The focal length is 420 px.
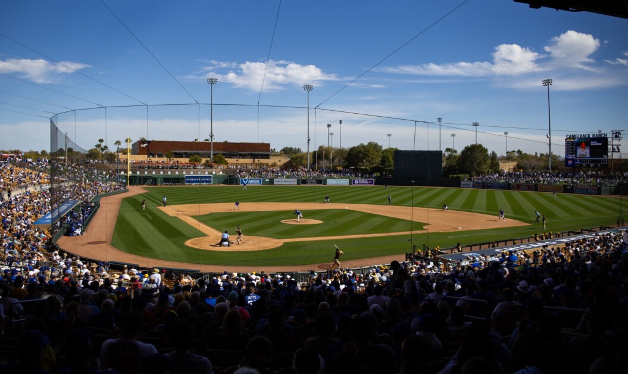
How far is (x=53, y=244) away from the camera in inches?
925

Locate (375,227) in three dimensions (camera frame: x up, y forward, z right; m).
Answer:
(-3.29, 34.09, 5.08)

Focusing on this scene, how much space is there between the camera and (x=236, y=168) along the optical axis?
1994 inches

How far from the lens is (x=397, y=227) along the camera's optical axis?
34.2m

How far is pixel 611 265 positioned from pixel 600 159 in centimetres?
5267

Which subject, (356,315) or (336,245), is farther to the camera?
(336,245)

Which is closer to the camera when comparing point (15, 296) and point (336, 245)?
point (15, 296)

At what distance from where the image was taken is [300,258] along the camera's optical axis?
78.6ft

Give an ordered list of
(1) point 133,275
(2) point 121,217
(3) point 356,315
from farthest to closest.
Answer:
(2) point 121,217 > (1) point 133,275 > (3) point 356,315

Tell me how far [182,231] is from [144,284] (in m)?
17.0

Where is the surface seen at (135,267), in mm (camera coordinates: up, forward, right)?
(-3745, 19453, -8354)

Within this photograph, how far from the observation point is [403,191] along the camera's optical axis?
215 ft

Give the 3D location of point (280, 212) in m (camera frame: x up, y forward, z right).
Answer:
(-2.49, 40.97, -3.28)

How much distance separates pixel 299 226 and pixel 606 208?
3513 cm

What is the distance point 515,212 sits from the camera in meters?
43.8

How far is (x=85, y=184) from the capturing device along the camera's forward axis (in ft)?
94.4

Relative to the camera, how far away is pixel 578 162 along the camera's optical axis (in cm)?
5800

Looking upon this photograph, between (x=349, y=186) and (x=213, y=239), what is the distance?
171 ft

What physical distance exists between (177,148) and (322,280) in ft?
70.7

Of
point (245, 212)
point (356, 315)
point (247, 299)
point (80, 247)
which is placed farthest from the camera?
point (245, 212)

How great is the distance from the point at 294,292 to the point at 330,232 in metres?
22.1

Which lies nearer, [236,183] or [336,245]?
[336,245]

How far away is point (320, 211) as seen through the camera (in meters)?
41.8
